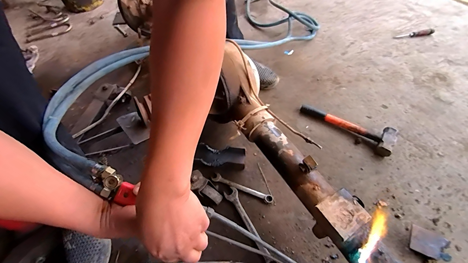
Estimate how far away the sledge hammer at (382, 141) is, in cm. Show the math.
Edge pixels: (300, 111), (397, 137)
Real size across the view ≈ 36.0 cm
Apparent size = √((397 - 300)² + (137 - 111)²) = 100 px
Focal length ≈ 230 px
Depth = focal length × real size / apparent size = 230 × 36.0 / 100 = 82.8 cm
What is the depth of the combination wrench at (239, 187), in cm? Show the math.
Edge pixels: (214, 176), (273, 200)
Real size across the view ≈ 20.1 cm
Apparent size = √((273 - 214)² + (200 - 176)²) = 64 px
Depth = focal length × real size / apparent size = 230 × 20.1 / 64 = 72.2 cm
